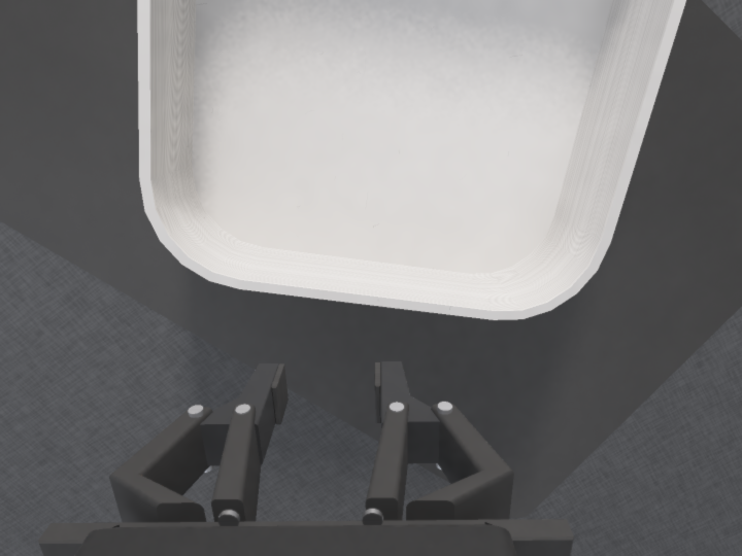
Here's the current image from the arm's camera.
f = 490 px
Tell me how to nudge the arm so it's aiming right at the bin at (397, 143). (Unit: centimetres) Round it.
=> 3 to the right / 7 up
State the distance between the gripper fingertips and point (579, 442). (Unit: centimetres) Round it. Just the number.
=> 30
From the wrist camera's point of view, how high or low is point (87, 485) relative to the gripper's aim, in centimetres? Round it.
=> 20 down
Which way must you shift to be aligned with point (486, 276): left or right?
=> right
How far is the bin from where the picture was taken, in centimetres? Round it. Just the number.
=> 31
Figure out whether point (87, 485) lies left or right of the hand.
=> left
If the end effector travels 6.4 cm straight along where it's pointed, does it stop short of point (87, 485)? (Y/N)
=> Y
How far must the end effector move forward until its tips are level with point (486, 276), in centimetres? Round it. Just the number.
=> 16
